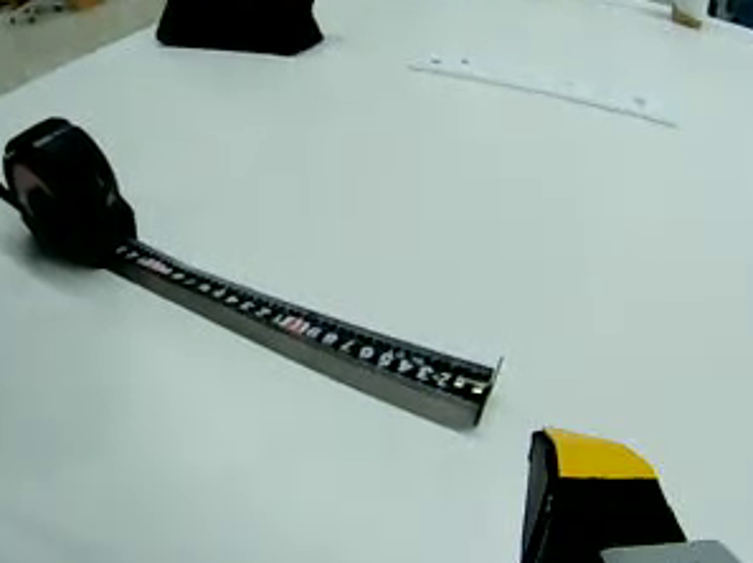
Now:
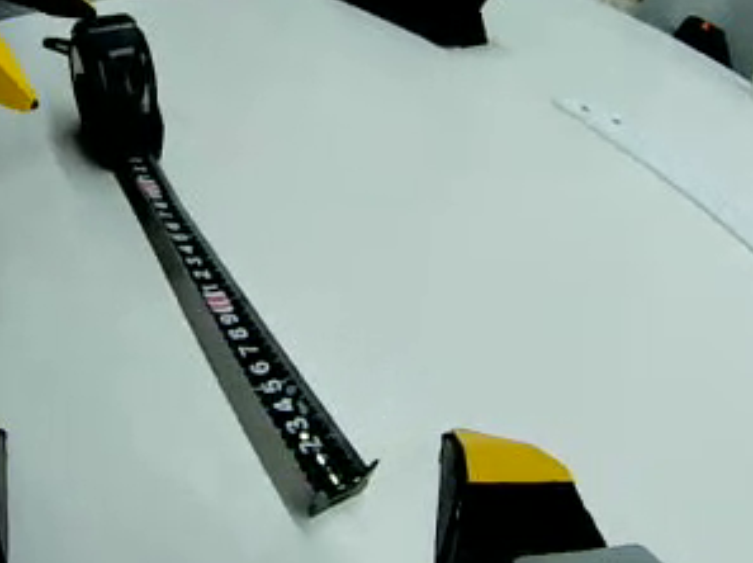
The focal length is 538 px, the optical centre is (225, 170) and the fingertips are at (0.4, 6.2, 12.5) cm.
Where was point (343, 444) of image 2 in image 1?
[465, 365]
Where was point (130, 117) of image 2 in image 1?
[98, 213]
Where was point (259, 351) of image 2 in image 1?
[356, 341]
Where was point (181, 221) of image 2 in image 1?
[206, 281]
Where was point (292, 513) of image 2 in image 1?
[462, 432]
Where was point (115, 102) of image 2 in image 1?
[75, 205]
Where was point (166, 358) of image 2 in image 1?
[285, 391]
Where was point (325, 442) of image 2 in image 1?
[453, 371]
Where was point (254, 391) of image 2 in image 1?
[377, 372]
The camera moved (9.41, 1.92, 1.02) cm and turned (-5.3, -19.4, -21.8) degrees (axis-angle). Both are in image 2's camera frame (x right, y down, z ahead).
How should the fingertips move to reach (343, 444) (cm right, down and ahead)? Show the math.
In image 1: (465, 365)
Lens distortion: noticeable, but triangulation still works here
Corrected for the turn = (465, 365) rotated by (5.3, 19.4, 21.8) degrees = (604, 470)
Disparity in x = 604 - 343 = 261 px
Pixels from centre = 604 - 225 = 379 px
Depth = (focal length * move right - pixels from centre * move ahead) / disparity = (538 * 9.41 - 379 * 1.02) / 261 = (5062.58 - 386.58) / 261 = 4676 / 261 = 17.9 cm
Right of the camera ~ 4.4 cm
Down from the camera ~ 10.3 cm
From the fingertips = (right, down, depth) - fingertips = (4.4, 10.3, 17.9) - (0.4, 6.2, 12.5) = (4.0, 4.1, 5.4) cm
Between the fingers? no
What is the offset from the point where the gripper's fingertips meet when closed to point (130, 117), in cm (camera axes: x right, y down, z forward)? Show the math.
In image 1: (98, 213)
Lens distortion: small
Corrected for the turn = (98, 213) rotated by (5.3, 19.4, 21.8) degrees = (281, 148)
Disparity in x = 281 - 130 = 151 px
Pixels from centre = 281 - 225 = 56 px
Depth = (focal length * move right - pixels from centre * move ahead) / disparity = (538 * 9.41 - 56 * 1.02) / 151 = (5062.58 - 57.12) / 151 = 5005.46 / 151 = 33.1 cm
Right of the camera = (x - centre x) * depth / focal length = (130 - 225) * 33.1 / 538 = -5.8 cm
Down from the camera = (y - centre y) * depth / focal length = (117 - 170) * 33.1 / 538 = -3.3 cm
From the fingertips = (right, down, depth) - fingertips = (-5.8, -3.3, 33.1) - (0.4, 6.2, 12.5) = (-6.2, -9.5, 20.6) cm
Between the fingers? no
